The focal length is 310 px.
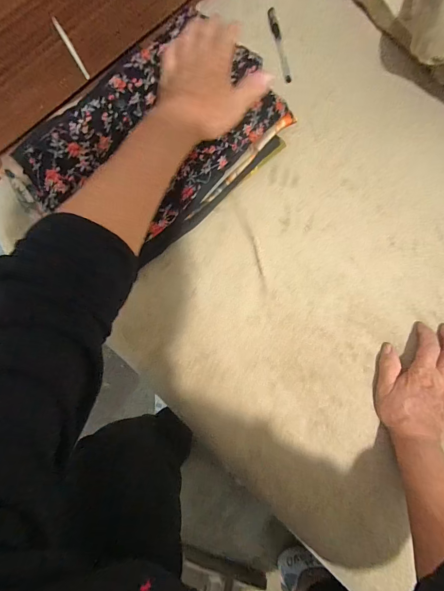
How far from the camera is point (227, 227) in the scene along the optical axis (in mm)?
462

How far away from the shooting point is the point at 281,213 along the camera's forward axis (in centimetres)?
46.8

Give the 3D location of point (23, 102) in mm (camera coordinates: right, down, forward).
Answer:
(-282, -275, 441)

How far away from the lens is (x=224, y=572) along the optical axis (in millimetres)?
696

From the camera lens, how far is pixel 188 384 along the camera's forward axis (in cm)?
42.3

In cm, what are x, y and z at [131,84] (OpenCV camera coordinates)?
(-13.0, -30.5, 44.5)

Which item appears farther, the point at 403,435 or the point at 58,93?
the point at 58,93

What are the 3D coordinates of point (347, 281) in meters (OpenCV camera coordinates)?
(0.188, -0.020, 0.454)

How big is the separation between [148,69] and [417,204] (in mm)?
449

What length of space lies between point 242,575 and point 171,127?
2.981 ft

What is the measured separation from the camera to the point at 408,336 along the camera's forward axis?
44.6 centimetres

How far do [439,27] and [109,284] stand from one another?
52.6 centimetres

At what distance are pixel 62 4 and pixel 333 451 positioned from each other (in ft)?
2.234

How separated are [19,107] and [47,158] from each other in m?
0.129

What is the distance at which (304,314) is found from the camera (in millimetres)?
445

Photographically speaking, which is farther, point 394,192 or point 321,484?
point 394,192

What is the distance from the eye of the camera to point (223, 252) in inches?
17.93

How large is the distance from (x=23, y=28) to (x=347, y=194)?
48.1 centimetres

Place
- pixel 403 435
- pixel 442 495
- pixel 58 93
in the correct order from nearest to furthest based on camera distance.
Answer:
pixel 442 495 < pixel 403 435 < pixel 58 93

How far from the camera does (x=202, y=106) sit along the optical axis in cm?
34.0

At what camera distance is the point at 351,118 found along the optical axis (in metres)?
0.484

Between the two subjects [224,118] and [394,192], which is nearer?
[224,118]

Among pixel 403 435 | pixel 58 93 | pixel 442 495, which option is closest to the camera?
pixel 442 495
